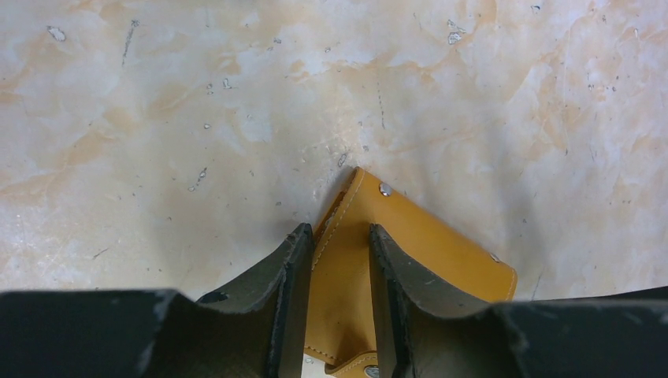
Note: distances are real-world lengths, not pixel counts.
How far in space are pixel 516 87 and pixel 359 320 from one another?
150mm

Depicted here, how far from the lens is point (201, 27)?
13.4cm

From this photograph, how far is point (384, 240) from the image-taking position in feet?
0.415

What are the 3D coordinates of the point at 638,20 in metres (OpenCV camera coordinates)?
(0.190, -0.107, 0.214)

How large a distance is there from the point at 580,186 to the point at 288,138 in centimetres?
18.4

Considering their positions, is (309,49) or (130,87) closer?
(130,87)

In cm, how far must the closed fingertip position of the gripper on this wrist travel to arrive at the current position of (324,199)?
1.8

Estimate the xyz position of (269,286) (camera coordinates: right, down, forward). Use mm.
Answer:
(-17, 24, 83)

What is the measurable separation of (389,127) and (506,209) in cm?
8.6

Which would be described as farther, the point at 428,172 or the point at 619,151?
the point at 619,151

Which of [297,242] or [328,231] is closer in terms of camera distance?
[297,242]

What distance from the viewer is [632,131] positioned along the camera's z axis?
221mm

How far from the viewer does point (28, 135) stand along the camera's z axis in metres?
0.119

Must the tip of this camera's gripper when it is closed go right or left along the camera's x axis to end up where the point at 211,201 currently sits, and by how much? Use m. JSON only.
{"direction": "left", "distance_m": 0.053}

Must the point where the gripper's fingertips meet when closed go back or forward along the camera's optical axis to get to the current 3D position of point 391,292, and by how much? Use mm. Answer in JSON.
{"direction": "back", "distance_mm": 64}

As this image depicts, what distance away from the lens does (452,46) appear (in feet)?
0.563

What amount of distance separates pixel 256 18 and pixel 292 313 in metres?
0.117

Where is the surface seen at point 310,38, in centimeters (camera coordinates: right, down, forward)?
(-1.3, -6.6, 14.8)

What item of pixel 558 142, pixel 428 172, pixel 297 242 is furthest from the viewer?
pixel 558 142

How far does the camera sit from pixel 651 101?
0.738 feet

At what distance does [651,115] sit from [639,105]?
1.4 centimetres

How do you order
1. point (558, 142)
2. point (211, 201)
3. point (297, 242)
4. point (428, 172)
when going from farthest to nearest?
point (558, 142) > point (428, 172) > point (211, 201) > point (297, 242)

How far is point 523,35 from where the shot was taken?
18.6 centimetres

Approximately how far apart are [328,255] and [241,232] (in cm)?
3.9

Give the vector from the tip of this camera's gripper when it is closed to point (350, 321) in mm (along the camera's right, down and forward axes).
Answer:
(5, 41, 5)

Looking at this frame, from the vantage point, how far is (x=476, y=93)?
7.05 inches

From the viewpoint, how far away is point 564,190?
20.6cm
